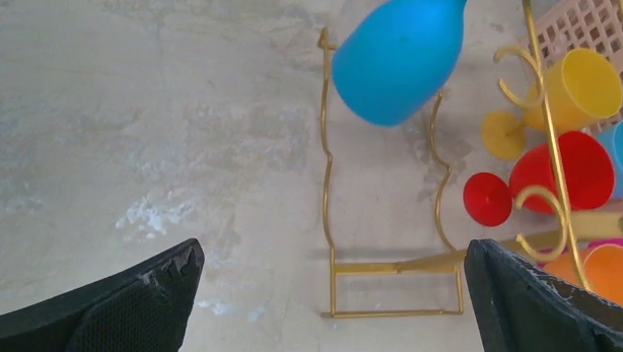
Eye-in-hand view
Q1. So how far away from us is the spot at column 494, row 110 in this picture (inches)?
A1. 23.7

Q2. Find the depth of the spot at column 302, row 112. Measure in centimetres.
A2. 54.5

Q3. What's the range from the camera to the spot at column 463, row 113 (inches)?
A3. 23.2

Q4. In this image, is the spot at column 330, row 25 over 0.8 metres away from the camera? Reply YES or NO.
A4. NO

